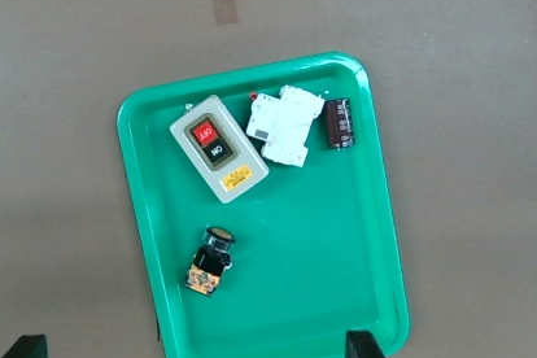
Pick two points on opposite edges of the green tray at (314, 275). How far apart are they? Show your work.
Real size ≈ 26.4 cm
Edge pixels: (143, 246), (388, 198)
Apparent size = √((388 − 143)² + (246 − 198)²) = 250 px
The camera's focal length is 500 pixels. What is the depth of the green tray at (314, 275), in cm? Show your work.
Distance from the camera = focal length × real size / apparent size = 500 × 26.4 / 250 = 52.8 cm
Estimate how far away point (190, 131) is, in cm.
49.3
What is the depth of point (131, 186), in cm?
52.5
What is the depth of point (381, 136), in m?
0.55
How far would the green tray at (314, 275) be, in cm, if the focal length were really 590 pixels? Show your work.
Distance from the camera = focal length × real size / apparent size = 590 × 26.4 / 250 = 62.3 cm
